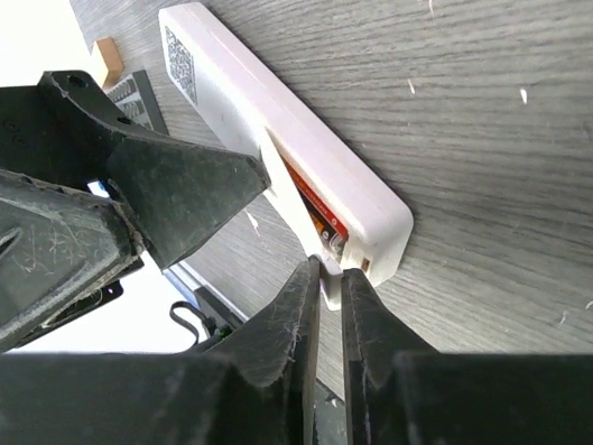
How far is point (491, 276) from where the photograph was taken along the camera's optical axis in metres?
0.129

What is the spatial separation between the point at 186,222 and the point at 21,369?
0.551ft

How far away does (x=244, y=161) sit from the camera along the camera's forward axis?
17.7 centimetres

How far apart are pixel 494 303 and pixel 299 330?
0.066 metres

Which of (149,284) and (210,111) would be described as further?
(149,284)

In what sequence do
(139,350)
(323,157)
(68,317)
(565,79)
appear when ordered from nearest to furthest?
(565,79)
(323,157)
(68,317)
(139,350)

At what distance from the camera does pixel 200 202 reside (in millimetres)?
194

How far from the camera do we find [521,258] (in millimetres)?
117

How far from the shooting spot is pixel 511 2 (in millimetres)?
93

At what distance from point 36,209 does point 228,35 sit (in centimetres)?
10.7

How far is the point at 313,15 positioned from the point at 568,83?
8.9 centimetres

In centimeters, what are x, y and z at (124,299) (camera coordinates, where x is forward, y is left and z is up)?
(66.7, 22.6, -10.3)

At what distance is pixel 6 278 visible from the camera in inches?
5.92

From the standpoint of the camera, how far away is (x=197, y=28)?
201 mm

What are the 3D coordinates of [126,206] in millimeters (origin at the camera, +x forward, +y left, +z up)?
(218, 73, 7)

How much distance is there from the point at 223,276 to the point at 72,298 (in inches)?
10.07

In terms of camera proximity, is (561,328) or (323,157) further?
(323,157)

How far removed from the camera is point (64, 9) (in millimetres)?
548

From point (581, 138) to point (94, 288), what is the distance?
12.9cm

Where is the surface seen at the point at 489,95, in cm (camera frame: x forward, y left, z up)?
(10.7, -4.4, 2.9)

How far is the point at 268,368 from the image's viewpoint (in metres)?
0.073

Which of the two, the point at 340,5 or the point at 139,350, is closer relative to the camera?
the point at 340,5

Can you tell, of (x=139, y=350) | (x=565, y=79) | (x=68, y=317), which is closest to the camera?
(x=565, y=79)
